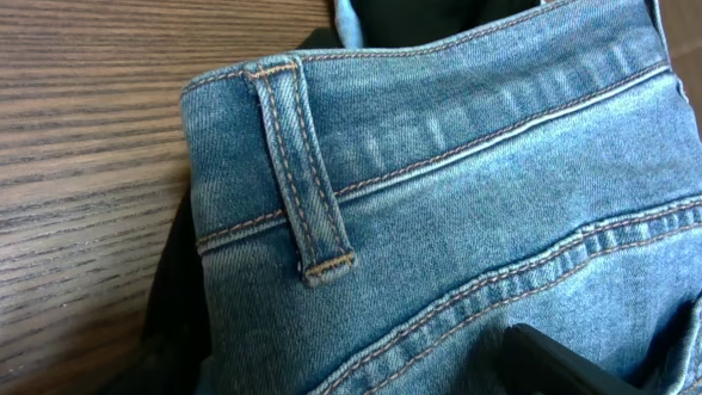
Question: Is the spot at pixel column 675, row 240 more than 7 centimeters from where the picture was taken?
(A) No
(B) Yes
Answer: B

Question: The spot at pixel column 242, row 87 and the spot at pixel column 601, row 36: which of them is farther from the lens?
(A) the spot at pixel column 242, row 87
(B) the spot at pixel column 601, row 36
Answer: B

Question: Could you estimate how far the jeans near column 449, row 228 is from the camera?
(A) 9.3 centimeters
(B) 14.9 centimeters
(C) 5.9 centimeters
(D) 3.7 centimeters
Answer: A

